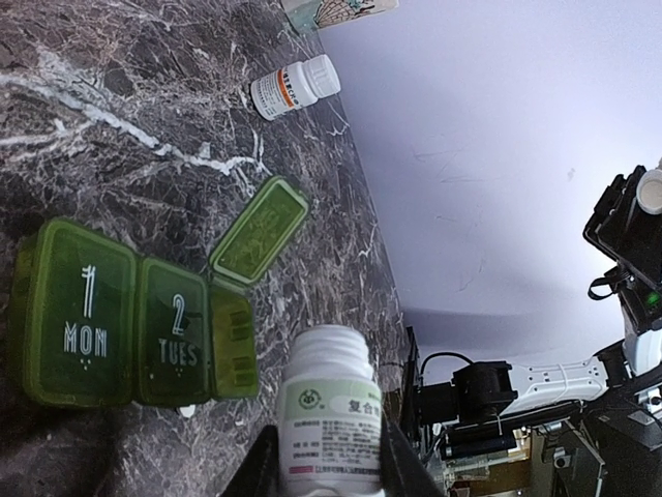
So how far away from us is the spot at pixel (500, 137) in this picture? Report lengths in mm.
Roughly 583 mm from the viewpoint.

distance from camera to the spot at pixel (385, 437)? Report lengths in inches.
Around 3.1 in.

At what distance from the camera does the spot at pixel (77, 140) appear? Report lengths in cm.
Maybe 9.3 cm.

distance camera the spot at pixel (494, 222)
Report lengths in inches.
Looks like 24.4 in.

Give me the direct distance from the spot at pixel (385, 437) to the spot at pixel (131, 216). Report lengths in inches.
Roughly 4.2 in in a straight line.

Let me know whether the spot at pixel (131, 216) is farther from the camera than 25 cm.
nope

